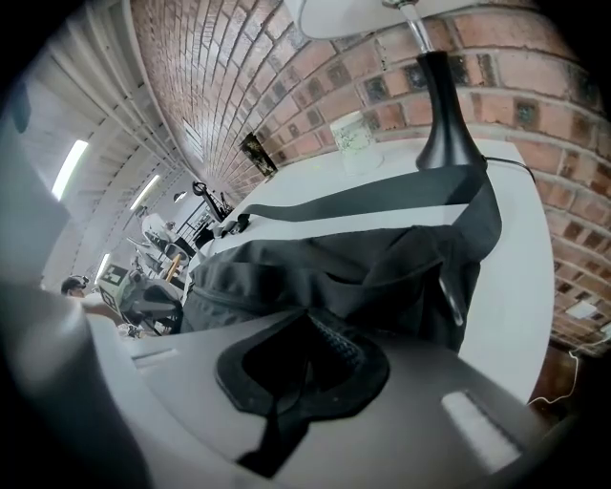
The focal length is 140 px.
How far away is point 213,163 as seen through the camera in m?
1.513

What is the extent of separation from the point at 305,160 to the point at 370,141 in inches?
12.76

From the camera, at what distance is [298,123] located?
364mm

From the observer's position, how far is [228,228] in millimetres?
386

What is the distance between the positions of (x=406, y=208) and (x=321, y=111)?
33.8cm

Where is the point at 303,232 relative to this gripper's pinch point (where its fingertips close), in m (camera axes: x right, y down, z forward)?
(0.000, -0.064, 0.098)

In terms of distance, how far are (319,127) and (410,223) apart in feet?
1.216

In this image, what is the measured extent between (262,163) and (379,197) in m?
0.572

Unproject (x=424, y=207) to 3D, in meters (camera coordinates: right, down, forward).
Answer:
(0.117, -0.033, 0.119)

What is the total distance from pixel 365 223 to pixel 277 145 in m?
0.547

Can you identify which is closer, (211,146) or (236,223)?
(236,223)

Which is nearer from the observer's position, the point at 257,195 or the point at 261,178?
the point at 257,195

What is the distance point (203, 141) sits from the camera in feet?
3.398

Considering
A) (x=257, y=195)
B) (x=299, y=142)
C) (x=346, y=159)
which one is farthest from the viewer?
(x=257, y=195)

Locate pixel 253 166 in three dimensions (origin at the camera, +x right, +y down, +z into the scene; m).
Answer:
(-0.353, -0.479, 0.840)

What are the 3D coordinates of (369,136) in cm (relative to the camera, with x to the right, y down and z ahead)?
(9.5, -16.0, 18.2)

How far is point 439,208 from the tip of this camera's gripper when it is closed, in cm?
15.9

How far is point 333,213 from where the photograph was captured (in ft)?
0.623

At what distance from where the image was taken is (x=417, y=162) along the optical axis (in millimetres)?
160

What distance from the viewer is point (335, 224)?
179 mm

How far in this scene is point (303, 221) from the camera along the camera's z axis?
0.727 feet

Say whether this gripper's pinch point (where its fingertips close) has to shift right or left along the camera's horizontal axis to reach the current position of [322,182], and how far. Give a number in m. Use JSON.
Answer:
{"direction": "right", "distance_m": 0.036}

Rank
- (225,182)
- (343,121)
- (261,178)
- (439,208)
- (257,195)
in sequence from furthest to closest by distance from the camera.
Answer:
(225,182) → (261,178) → (257,195) → (343,121) → (439,208)

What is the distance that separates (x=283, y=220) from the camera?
0.809 feet

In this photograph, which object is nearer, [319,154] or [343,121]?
[343,121]

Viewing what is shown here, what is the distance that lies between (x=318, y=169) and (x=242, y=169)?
3.037ft
